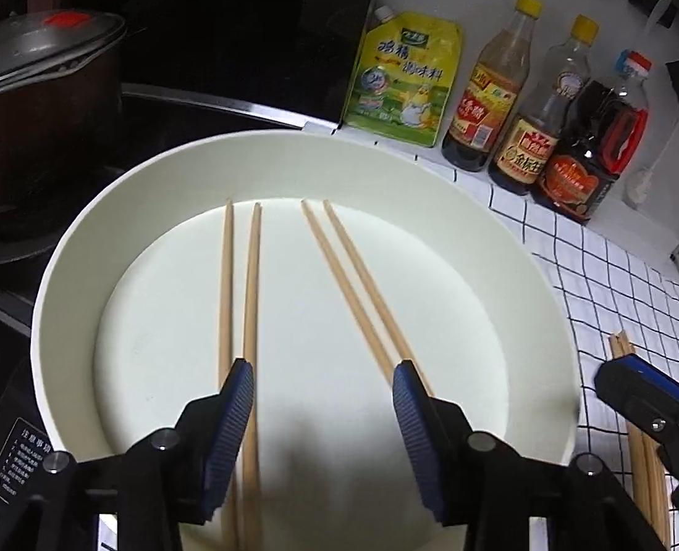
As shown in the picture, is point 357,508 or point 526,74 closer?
point 357,508

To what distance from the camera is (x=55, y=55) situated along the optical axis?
0.471ft

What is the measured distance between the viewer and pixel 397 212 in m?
0.302

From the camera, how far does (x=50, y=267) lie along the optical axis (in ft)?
0.475

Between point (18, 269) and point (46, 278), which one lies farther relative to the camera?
point (18, 269)

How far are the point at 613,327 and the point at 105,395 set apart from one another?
0.465 metres

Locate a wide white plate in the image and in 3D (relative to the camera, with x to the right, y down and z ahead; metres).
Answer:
[76, 254], at (-0.139, -0.011, 0.166)

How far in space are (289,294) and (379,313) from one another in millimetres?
59

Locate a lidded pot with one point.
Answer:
(15, 100)

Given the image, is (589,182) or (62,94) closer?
(62,94)

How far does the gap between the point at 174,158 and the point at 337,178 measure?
0.419 feet

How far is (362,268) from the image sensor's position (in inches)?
10.58

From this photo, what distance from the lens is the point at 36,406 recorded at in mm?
167

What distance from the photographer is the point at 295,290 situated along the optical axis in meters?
0.244

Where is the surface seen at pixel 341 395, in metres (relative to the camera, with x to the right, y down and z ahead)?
(0.001, 0.067, 0.203)

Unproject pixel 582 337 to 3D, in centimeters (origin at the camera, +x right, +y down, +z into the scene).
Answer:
(24.1, 6.1, 31.6)

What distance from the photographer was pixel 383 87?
1.453ft

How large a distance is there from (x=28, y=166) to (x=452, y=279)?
315 millimetres

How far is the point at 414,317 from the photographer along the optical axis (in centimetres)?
25.4
